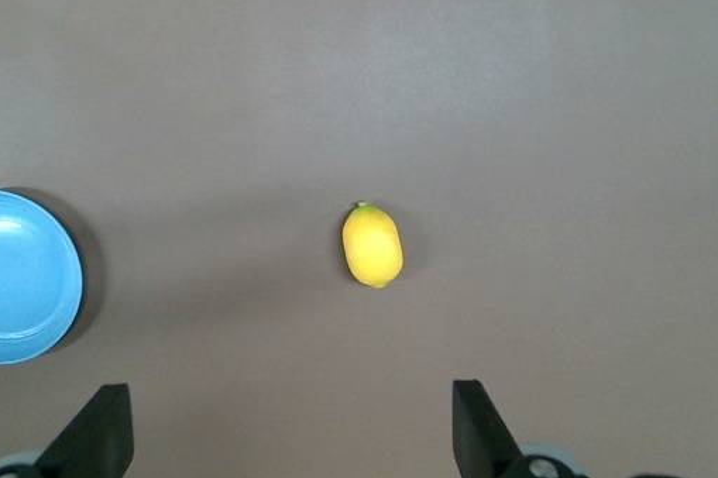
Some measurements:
how long is the thing, the lemon at pixel 371,239
Answer:
0.091 m
how wide the lemon at pixel 371,239 is?
Answer:
0.057 m
